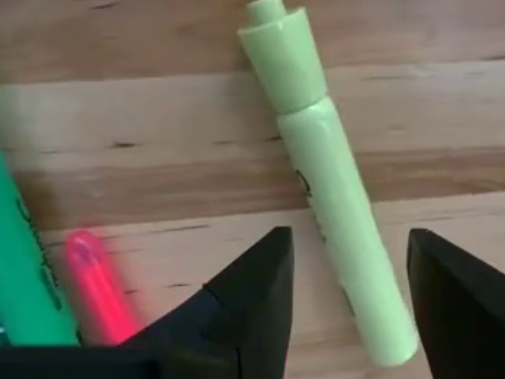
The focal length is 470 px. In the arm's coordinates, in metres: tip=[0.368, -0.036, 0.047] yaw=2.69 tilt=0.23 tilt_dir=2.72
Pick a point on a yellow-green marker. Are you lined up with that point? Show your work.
Yellow-green marker: pixel (334, 219)
Where the gripper would land: (329, 207)
Gap right in the image: about 0.001 m
Gap up in the image: about -0.004 m
Image right, in the arm's axes = (cos(yaw), sin(yaw)) = (cos(2.69), sin(2.69)) = (-0.900, 0.436)
Image up, in the arm's axes = (-sin(yaw), cos(yaw)) = (-0.436, -0.900)
Move = gap right * image right + gap up * image up = 0.001 * (-0.900, 0.436) + (-0.004) * (-0.436, -0.900) = (0.001, 0.004) m
Target = tip + move = (0.368, -0.036) + (0.001, 0.004) = (0.369, -0.032) m
Distance to move = sqrt(0.001^2 + 0.004^2) = 0.004 m
Lined up (within 0.02 m)? 0.004 < 0.02, so yes
